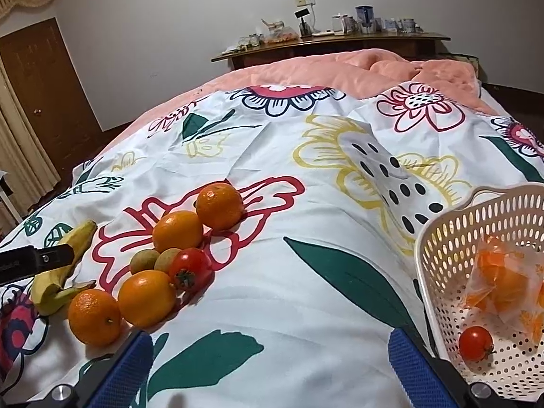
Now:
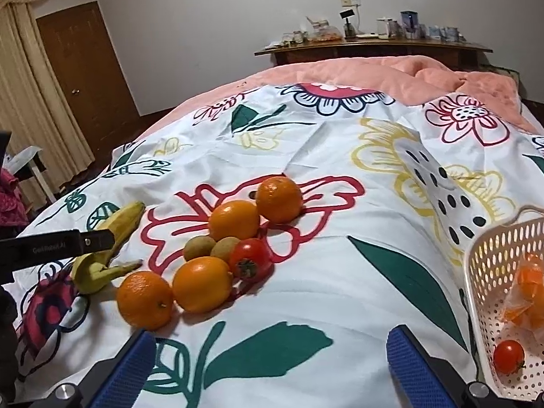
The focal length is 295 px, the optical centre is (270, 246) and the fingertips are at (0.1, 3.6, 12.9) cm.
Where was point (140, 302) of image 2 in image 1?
[87, 320]
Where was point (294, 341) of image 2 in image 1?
[227, 348]
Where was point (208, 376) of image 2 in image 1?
[151, 388]
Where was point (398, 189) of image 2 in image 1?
[340, 183]
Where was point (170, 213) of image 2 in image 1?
[119, 230]
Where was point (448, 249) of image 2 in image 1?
[399, 240]
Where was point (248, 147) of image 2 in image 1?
[193, 156]
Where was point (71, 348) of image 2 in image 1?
[35, 369]
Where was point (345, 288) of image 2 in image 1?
[278, 291]
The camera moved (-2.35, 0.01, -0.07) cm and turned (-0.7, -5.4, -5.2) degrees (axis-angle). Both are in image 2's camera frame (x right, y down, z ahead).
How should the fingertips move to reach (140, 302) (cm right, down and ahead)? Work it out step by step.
Same point in image 1: (87, 320)
Lens distortion: too large to triangulate
Depth by eye ≈ 17.3 cm
Right of the camera ≈ -8.3 cm
Down from the camera ≈ 3.6 cm
Offset = (right, down, depth) - fingertips = (-8.3, 3.6, 17.3) - (0.1, 3.6, 12.9) = (-8.4, 0.0, 4.4) cm
Between the fingers? no
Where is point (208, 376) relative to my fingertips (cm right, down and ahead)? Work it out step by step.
Same point in image 1: (151, 388)
Lens distortion: too large to triangulate
Depth by eye ≈ 13.3 cm
Right of the camera ≈ -3.0 cm
Down from the camera ≈ 6.4 cm
Offset = (right, down, depth) - fingertips = (-3.0, 6.4, 13.3) - (0.1, 3.6, 12.9) = (-3.1, 2.8, 0.4) cm
Between the fingers? no
